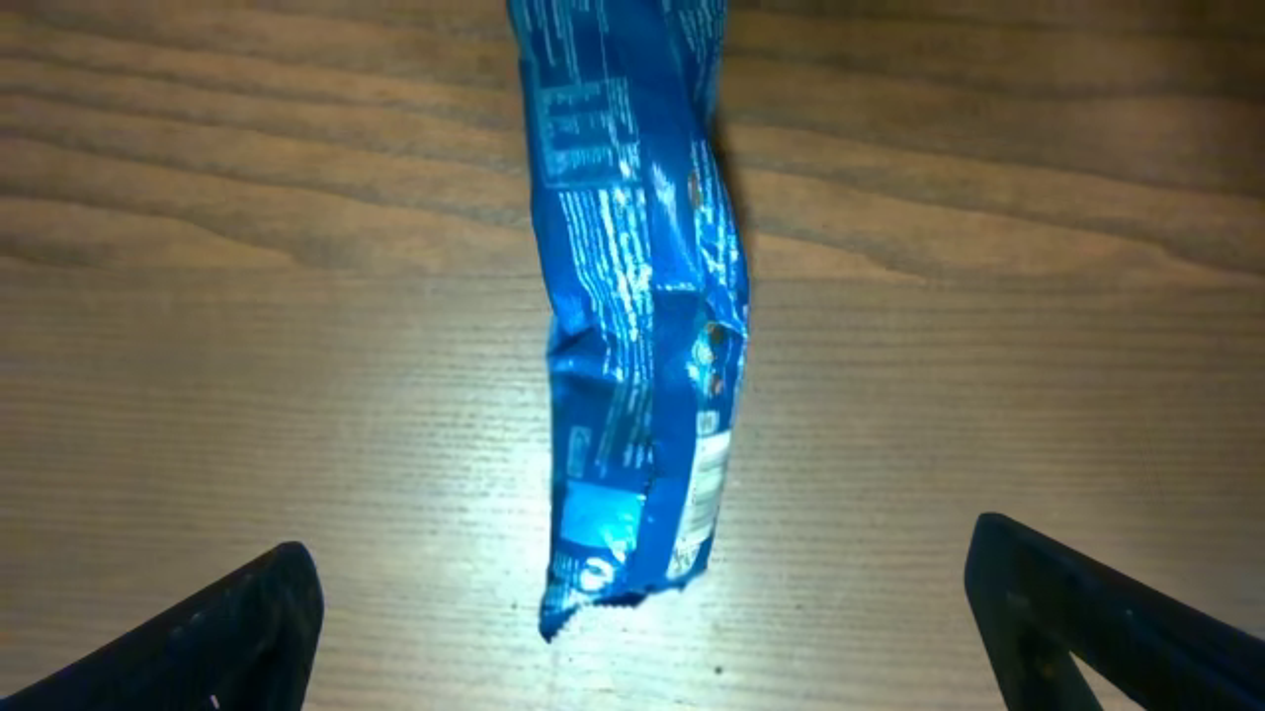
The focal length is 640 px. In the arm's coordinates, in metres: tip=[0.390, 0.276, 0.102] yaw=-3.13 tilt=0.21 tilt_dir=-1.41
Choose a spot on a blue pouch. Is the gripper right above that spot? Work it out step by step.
Blue pouch: at (643, 263)
Spot straight below the gripper: (639, 385)
Error right in the picture ≈ 0.001 m
Error up in the picture ≈ 0.041 m
Picture right, in the arm's axes = (cos(yaw), sin(yaw)) = (cos(-3.13), sin(-3.13)) = (-1.000, -0.012)
Picture up, in the arm's axes = (-sin(yaw), cos(yaw)) = (0.012, -1.000)
Move = error right * picture right + error up * picture up = 0.001 * (-1.000, -0.012) + 0.041 * (0.012, -1.000) = (-0.001, -0.041) m
New position = tip + move = (0.390, 0.276) + (-0.001, -0.041) = (0.389, 0.235) m
Length of the move = sqrt((-0.001)^2 + (-0.041)^2) = 0.041 m
Lined up (within 0.02 m)? 0.041 >= 0.02, so no
